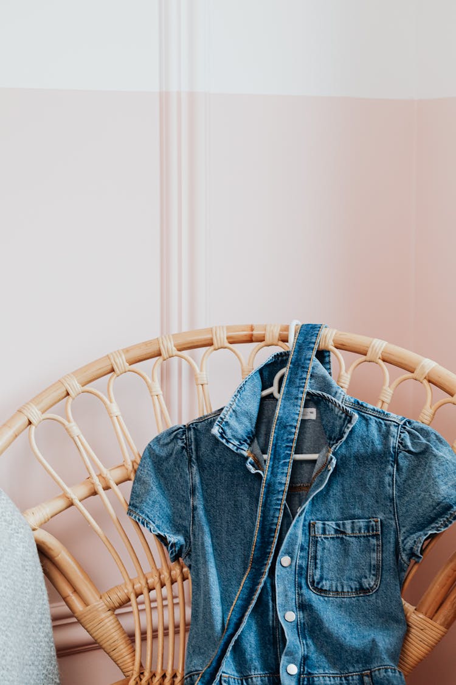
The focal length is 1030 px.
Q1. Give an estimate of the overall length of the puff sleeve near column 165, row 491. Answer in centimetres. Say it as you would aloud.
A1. Sixteen centimetres

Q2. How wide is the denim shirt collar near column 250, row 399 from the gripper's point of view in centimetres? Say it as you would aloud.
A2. Sixteen centimetres

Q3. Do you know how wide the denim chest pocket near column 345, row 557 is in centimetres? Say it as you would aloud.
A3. Nine centimetres

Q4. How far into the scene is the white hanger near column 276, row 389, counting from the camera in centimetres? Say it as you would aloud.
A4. One hundred twenty-four centimetres

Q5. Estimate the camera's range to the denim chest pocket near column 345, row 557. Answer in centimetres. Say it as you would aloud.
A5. One hundred seventeen centimetres

